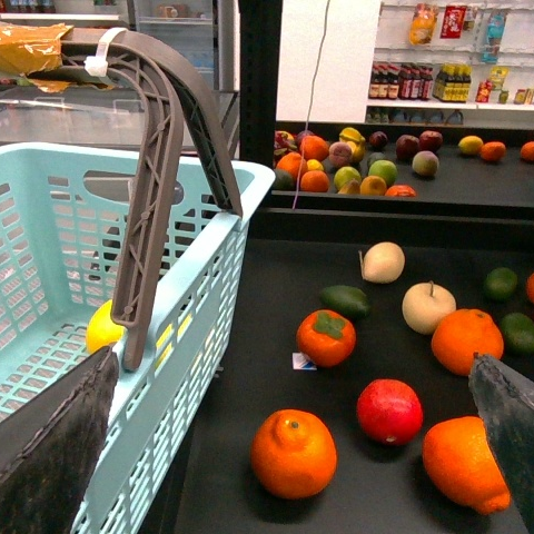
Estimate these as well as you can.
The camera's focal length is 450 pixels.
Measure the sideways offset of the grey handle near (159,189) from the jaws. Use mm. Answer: My estimate is 47 mm to the left.
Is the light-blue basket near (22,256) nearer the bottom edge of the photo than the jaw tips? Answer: No.
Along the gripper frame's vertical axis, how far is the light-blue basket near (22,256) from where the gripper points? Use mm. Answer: Go 149 mm down.
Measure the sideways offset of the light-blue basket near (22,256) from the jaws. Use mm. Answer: My estimate is 251 mm to the left.
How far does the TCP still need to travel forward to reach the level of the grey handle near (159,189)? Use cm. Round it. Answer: I'd say 9 cm.
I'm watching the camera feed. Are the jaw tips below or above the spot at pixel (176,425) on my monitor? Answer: In the 2D image, the jaw tips are above the spot at pixel (176,425).
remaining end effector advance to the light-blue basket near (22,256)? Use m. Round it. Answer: 0.33 m ahead.
